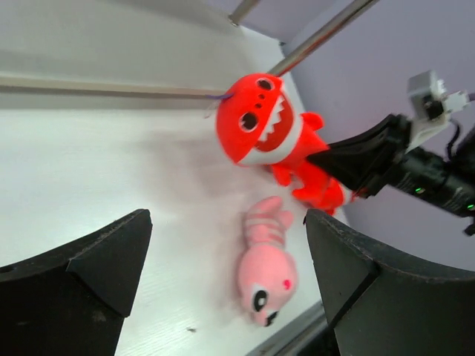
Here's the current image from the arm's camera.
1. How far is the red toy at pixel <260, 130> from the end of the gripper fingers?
roughly 23.0 centimeters
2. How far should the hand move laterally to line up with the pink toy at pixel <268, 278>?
I'd say 4.7 centimeters to the right.
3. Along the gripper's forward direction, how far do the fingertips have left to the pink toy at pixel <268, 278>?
Approximately 7.1 centimeters.
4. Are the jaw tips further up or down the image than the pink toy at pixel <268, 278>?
In the image, the jaw tips appear further up.
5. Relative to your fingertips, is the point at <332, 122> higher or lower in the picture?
In the picture, the point at <332, 122> appears higher than the fingertips.
